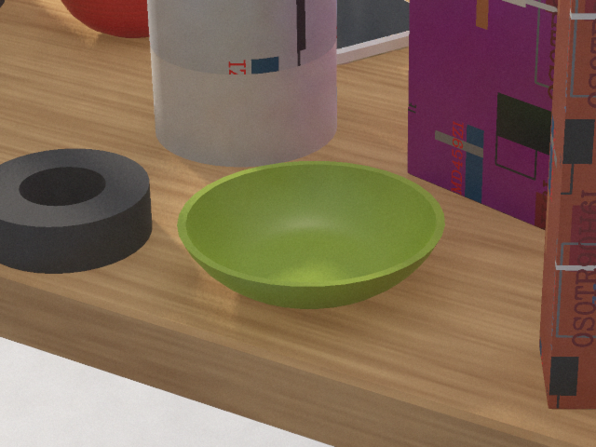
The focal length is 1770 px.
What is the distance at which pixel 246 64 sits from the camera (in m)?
0.69

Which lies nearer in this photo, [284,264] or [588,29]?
[588,29]

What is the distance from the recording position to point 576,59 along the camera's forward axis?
49.7cm

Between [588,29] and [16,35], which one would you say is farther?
[16,35]

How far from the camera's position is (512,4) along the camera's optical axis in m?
0.63

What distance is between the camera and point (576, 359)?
543 millimetres

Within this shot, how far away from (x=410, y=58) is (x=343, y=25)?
0.481ft

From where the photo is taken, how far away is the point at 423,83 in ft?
2.21

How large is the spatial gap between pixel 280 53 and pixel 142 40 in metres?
0.15

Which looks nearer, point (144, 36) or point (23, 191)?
point (23, 191)

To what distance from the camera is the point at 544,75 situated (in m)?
0.63

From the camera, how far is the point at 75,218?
0.63 metres

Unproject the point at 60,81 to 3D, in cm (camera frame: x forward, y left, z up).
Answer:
(78.7, 10.5, 6.3)

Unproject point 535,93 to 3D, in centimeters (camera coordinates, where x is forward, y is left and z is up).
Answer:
(63.5, -8.5, 4.7)

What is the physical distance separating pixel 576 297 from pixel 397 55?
29.3cm

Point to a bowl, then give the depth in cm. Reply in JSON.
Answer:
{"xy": [311, 232], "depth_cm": 64.9}

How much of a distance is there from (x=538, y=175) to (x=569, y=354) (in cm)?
12.0

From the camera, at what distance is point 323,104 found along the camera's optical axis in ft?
2.35
